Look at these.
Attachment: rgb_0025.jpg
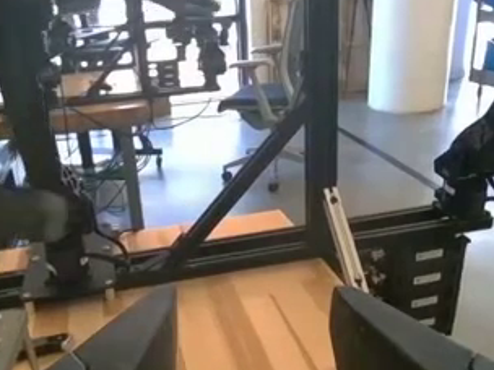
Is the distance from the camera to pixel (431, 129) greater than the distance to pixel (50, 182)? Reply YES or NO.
YES.

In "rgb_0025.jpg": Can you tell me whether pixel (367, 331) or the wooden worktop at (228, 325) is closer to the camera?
Pixel (367, 331), I think.

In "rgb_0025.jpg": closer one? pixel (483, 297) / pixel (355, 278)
Pixel (355, 278), I think.

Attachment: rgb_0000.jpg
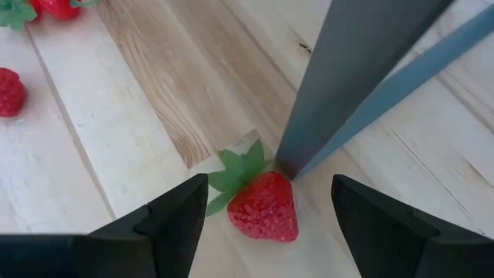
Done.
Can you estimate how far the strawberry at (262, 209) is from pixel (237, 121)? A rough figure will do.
It comes to 2 in.

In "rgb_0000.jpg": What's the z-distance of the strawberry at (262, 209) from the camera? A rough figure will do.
It's about 4 in away.

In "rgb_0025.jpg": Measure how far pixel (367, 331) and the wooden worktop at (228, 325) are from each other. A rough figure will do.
Close to 22 in.

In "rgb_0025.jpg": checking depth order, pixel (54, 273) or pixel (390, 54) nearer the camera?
Pixel (54, 273) is closer.

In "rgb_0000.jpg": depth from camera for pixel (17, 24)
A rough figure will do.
About 6 in.

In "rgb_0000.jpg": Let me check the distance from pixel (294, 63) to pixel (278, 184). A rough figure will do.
It comes to 3 in.

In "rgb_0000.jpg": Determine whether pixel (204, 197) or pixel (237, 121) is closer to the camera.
The nearer one is pixel (204, 197).

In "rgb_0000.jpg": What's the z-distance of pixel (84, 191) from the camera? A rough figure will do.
Maybe 5 in.

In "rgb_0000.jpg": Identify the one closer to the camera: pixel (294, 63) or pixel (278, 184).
The closer one is pixel (278, 184).

